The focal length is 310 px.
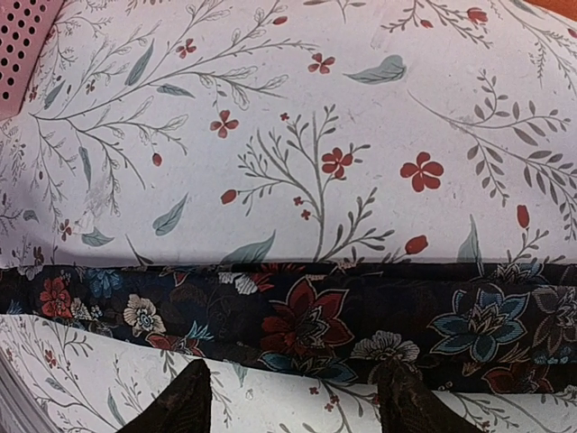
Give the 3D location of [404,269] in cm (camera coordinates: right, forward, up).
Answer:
(4.5, 11.4, -2.1)

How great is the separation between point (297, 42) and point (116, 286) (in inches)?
5.87

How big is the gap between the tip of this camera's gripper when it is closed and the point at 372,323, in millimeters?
31

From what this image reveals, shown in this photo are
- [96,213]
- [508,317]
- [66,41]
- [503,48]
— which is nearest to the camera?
[508,317]

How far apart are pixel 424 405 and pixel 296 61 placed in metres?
0.145

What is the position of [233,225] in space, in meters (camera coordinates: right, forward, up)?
(-0.025, 0.135, -0.005)

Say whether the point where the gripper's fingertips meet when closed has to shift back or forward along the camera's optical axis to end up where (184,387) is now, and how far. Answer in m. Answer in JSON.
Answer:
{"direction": "back", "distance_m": 0.021}

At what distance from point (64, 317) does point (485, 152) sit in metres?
0.239

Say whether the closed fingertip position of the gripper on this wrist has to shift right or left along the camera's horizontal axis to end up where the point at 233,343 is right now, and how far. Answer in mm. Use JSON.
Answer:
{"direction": "left", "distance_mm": 24}

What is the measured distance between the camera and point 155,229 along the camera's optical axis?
146 mm

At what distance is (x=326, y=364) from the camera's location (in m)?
0.107

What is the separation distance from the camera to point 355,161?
123 mm

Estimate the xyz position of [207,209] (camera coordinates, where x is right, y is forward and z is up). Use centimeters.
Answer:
(-3.8, 13.9, 0.2)

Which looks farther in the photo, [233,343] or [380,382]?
[233,343]

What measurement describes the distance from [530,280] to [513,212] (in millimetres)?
29

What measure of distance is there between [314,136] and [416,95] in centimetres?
4.9

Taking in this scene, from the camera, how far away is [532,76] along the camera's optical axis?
0.104 m

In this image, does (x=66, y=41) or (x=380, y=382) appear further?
(x=66, y=41)

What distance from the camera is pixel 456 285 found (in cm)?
9.5

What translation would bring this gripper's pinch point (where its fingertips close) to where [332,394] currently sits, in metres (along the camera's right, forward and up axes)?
(0.017, 0.022, -0.025)

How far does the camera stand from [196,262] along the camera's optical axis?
5.43 inches

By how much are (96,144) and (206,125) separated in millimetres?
86

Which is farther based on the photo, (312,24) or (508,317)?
(312,24)

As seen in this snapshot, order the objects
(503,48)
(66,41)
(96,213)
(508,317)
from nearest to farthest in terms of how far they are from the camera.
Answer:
1. (508,317)
2. (503,48)
3. (96,213)
4. (66,41)

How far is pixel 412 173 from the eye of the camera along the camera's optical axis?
0.117m

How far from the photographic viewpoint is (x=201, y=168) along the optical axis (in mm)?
142

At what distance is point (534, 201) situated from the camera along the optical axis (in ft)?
0.332
